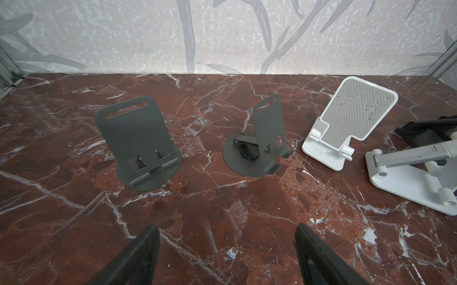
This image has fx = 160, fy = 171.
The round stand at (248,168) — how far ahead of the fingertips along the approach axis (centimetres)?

The forward distance from the fingertips along the gripper's pointing direction to the round stand at (248,168) is 13.4 cm.

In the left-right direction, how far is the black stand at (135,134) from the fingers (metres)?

The off-center distance of the black stand at (135,134) from the gripper centerline is 0.098 m left.

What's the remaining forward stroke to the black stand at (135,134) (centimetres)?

The remaining forward travel before the fingers are even with the black stand at (135,134) is 9.4 cm.

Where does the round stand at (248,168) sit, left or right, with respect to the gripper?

In the photo, the round stand at (248,168) is found to the right of the gripper.

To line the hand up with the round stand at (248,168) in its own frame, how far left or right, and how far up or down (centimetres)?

To line the gripper up with the round stand at (248,168) in its own frame, it should move 3.1 cm right and 5.4 cm down.

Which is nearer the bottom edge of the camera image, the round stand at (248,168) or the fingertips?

The fingertips are closer to the bottom edge than the round stand at (248,168).

